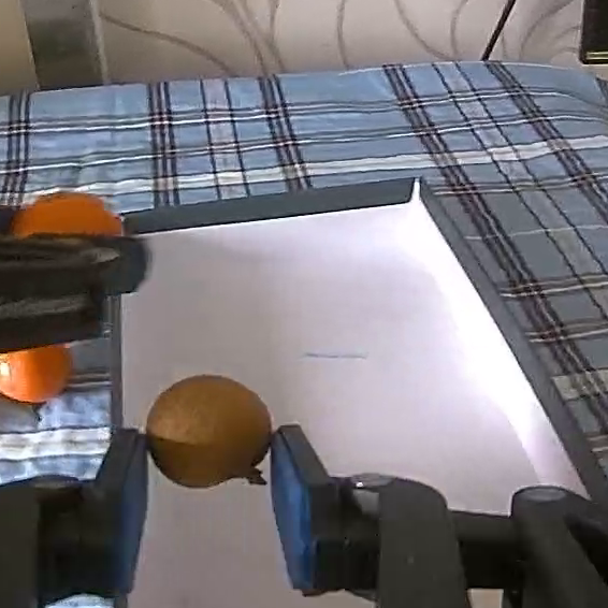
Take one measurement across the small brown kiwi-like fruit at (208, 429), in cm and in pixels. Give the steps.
Physical size ≈ 2.1 cm
Edge pixels: (203, 374), (213, 485)
Size in pixels = √((213 − 203)² + (485 − 374)²) = 111 px
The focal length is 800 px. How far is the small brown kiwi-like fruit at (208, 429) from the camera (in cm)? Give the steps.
Distance from the camera = focal length × physical size ÷ size in pixels = 800 × 2.1 ÷ 111 = 15.1 cm
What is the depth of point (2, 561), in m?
0.074
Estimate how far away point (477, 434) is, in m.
0.328
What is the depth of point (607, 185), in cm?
48.1
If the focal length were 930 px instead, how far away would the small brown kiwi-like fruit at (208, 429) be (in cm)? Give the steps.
Distance from the camera = focal length × physical size ÷ size in pixels = 930 × 2.1 ÷ 111 = 17.6 cm
